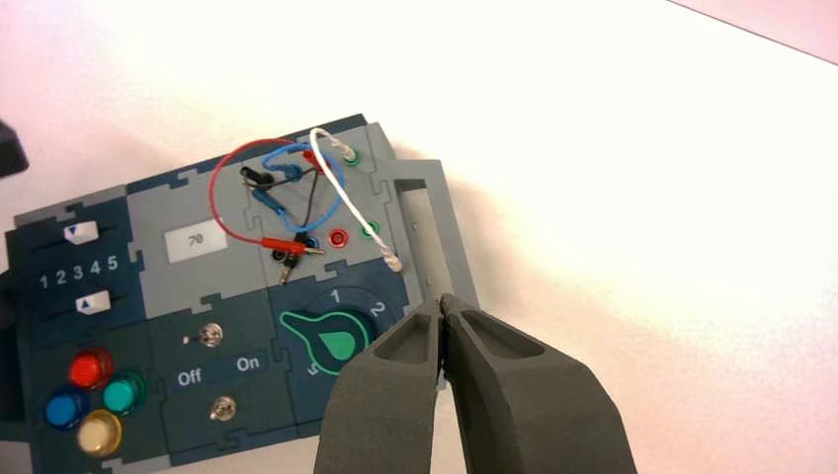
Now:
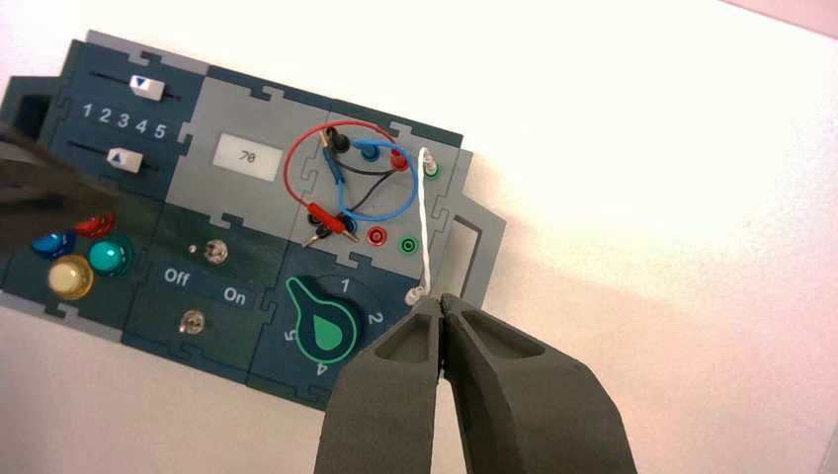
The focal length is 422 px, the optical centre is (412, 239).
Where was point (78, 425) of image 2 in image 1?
hidden
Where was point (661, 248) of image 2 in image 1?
[787, 345]
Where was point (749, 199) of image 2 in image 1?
out of view
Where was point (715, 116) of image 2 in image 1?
out of view
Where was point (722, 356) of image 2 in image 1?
out of view
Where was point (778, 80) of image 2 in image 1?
out of view
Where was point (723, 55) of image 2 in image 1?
out of view
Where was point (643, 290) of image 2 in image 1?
[762, 390]
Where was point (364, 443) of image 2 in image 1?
on the gripper
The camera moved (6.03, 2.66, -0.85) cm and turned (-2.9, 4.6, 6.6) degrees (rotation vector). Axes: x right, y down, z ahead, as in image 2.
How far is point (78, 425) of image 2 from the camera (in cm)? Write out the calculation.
Same point in image 1: hidden, so can't triangulate
Estimated depth ≈ 39.3 cm
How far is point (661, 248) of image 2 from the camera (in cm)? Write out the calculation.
Same point in image 1: (787, 345)
Lens distortion: small
With the camera's turn undone = (787, 345) rotated by (2.9, -4.6, -6.6) degrees = (735, 278)
Parallax in x = 735 - 661 = 74 px
Pixels from centre = 735 - 412 = 323 px
Depth = (focal length × move right - pixels from centre × move ahead) / parallax = (422 × 6.03 - 323 × (-0.85)) / 74 = (2544.66 - (-274.55)) / 74 = 2819.21 / 74 = 38.1 cm
